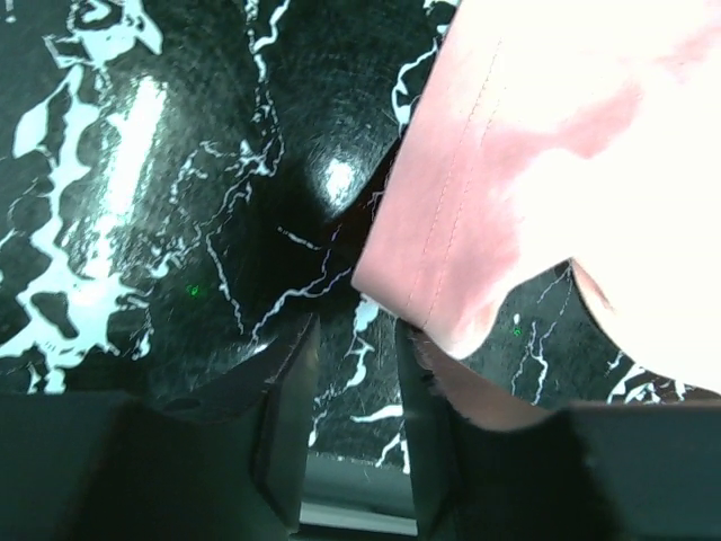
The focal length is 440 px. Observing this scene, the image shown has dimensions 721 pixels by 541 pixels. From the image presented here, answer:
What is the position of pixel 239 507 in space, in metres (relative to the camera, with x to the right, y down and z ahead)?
(-0.018, 0.034, 0.064)

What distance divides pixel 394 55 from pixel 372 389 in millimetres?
120

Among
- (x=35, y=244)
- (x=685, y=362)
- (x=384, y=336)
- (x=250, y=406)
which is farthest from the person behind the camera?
(x=685, y=362)

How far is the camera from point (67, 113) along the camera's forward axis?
0.398ft

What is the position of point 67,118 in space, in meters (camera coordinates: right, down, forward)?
(-0.083, -0.044, 0.122)

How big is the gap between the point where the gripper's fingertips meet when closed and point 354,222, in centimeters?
3.7

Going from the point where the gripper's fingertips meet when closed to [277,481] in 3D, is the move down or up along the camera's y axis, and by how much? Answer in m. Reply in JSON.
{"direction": "down", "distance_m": 0.019}

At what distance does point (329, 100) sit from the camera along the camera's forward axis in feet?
0.451

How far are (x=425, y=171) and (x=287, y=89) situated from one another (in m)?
0.050

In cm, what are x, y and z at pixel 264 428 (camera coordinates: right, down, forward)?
(-1.6, 2.5, 7.0)

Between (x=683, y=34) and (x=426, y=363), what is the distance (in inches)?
5.80

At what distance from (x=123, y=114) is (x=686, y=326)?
241 millimetres

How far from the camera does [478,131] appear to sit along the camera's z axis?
0.143 metres

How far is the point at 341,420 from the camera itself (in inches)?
6.92

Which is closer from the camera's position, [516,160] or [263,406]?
[263,406]

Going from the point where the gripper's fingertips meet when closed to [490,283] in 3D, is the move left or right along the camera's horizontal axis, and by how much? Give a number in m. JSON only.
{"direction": "right", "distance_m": 0.043}

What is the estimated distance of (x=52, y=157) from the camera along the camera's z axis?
0.124m

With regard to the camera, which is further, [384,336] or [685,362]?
[685,362]

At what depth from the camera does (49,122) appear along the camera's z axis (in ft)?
0.397

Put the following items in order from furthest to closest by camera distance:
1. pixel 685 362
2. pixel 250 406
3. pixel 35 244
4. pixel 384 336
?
1. pixel 685 362
2. pixel 384 336
3. pixel 35 244
4. pixel 250 406

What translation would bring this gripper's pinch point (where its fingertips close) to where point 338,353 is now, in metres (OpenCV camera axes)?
(-0.007, 0.010, 0.017)

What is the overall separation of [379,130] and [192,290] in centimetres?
8.1

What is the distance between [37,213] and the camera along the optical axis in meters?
0.127

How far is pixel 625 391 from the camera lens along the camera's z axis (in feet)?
0.692

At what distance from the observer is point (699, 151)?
0.538 ft

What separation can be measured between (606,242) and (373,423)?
0.116m
